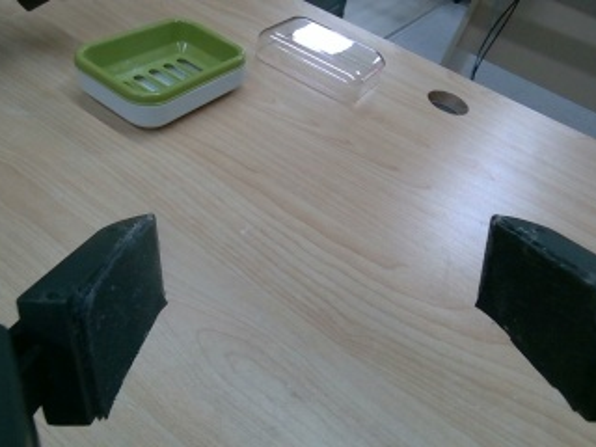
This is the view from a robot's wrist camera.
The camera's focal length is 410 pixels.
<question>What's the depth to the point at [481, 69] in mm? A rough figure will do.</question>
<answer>1488 millimeters, roughly.</answer>
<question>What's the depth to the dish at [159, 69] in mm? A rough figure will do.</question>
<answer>373 millimeters, roughly.</answer>
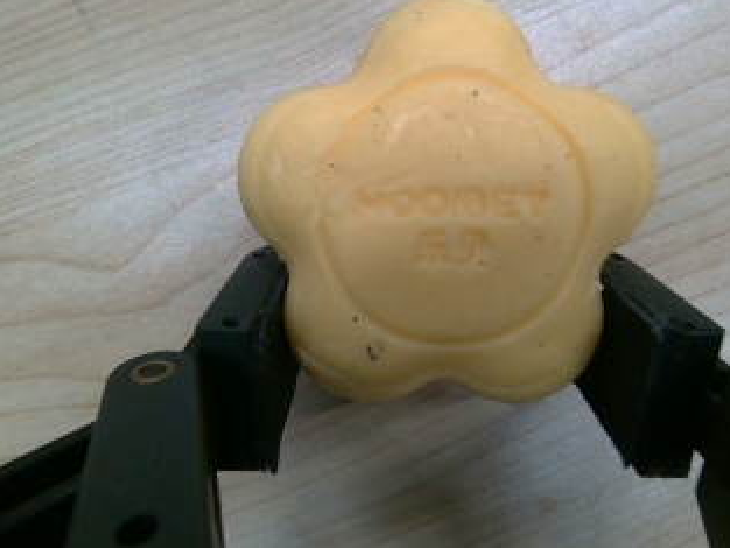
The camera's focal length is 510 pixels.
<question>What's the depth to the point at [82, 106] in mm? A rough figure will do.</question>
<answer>108 millimeters, roughly.</answer>
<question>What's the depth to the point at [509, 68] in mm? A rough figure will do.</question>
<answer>65 millimeters, roughly.</answer>
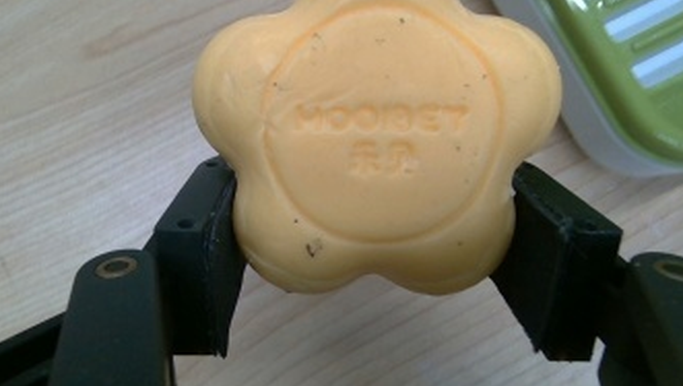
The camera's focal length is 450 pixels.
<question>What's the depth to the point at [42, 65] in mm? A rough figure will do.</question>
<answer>154 millimeters, roughly.</answer>
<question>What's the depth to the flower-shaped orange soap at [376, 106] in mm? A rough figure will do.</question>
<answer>64 millimeters, roughly.</answer>
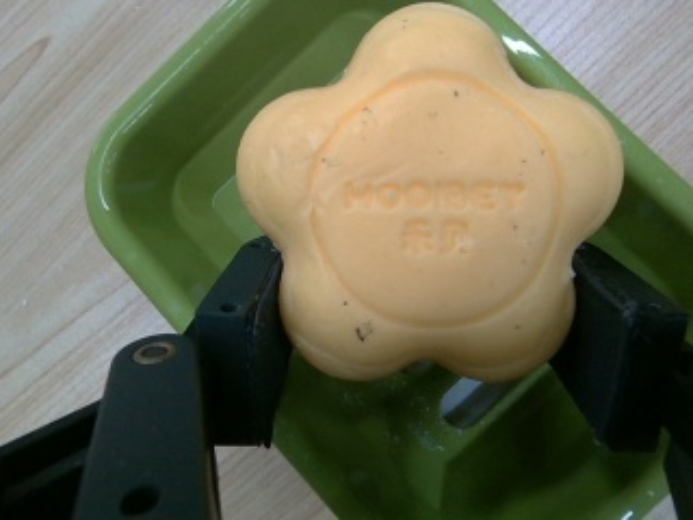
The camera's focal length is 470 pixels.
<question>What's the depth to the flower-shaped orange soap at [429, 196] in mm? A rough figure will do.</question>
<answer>62 millimeters, roughly.</answer>
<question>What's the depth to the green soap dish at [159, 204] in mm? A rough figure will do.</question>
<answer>110 millimeters, roughly.</answer>
